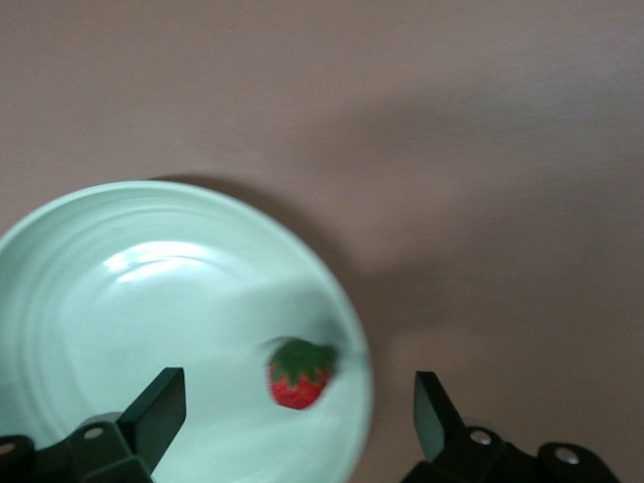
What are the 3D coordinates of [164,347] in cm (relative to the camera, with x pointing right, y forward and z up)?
(-8.4, 20.2, -5.3)

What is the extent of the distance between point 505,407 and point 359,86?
0.601ft

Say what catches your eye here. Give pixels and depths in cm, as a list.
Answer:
- plate [122,302]: 19.8 cm

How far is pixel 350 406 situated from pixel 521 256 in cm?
11.3

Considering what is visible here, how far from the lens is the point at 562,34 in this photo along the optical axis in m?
0.176

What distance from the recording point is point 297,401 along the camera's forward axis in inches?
7.04

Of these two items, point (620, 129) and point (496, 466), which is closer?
point (496, 466)

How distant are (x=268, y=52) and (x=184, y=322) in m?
0.138

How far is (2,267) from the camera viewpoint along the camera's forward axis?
18.0 cm

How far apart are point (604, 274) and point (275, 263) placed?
0.541 ft

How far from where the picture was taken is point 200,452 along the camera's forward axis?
21.1 cm

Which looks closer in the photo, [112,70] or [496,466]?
[496,466]

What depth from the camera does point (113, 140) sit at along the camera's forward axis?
0.189m

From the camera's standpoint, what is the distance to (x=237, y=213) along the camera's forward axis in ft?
0.563

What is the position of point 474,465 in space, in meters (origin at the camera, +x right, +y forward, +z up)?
(0.036, 0.093, -0.053)

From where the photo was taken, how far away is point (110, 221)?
184 millimetres

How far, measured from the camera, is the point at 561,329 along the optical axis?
0.201 metres
